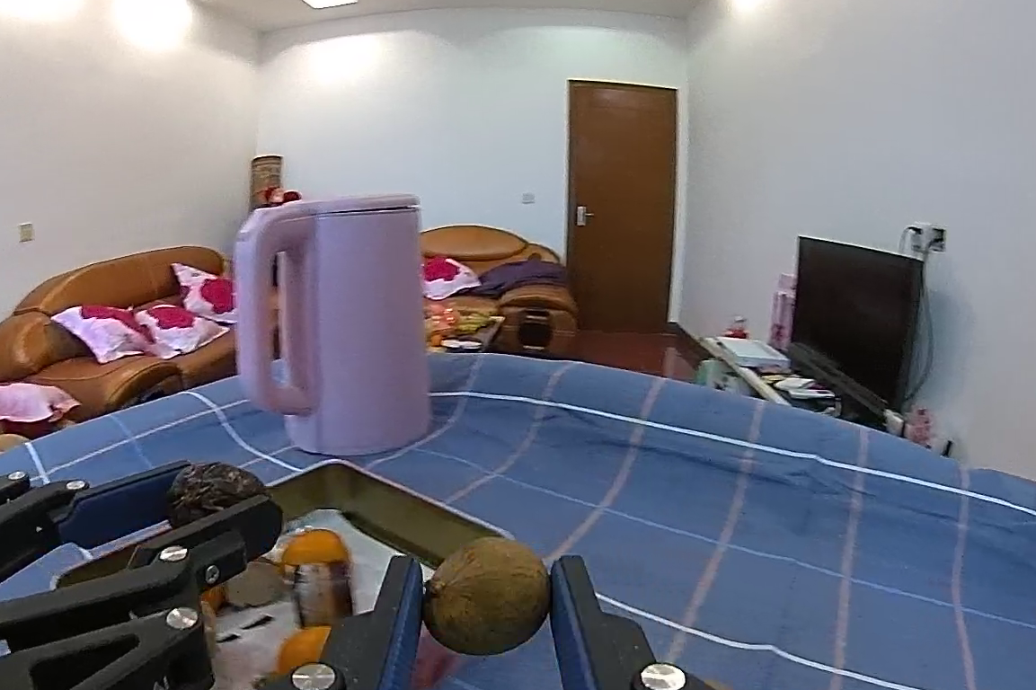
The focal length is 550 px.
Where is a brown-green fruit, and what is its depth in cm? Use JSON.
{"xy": [489, 595], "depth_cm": 11.2}
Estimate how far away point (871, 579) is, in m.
0.281
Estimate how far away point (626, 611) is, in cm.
27.9
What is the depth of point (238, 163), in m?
3.783
